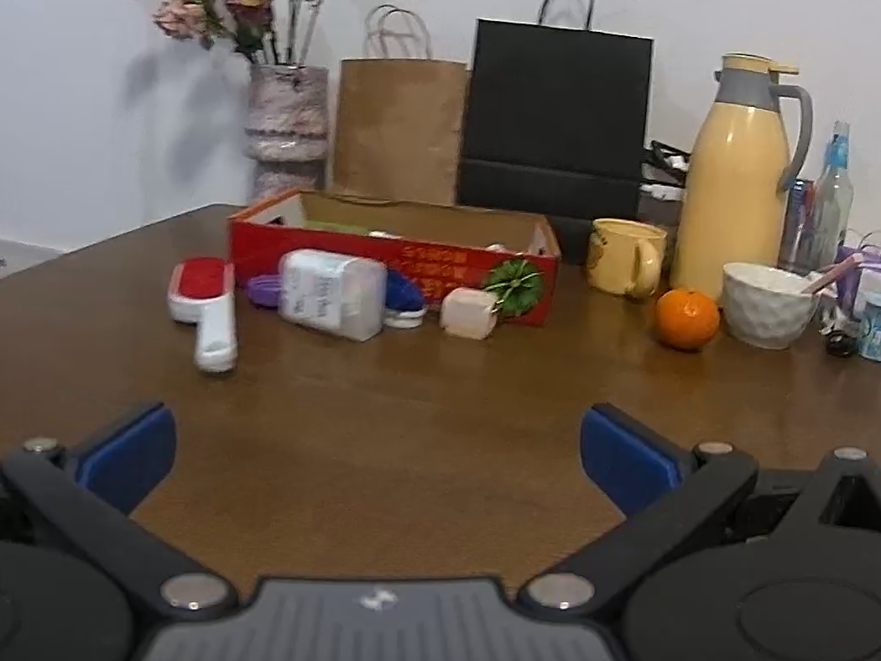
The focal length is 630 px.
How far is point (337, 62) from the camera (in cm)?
99.1
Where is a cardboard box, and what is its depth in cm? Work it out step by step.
Pixel: (436, 247)
Edge pixels: (229, 234), (556, 272)
Size in pixels = √((556 - 229)² + (272 - 234)²) = 329 px
Physical size ≈ 32.5 cm
Depth = focal length × physical size / size in pixels = 630 × 32.5 / 329 = 62.2 cm
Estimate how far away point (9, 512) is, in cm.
7.2
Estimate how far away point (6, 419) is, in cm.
34.3
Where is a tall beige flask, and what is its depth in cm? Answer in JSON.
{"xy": [739, 179], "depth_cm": 64.2}
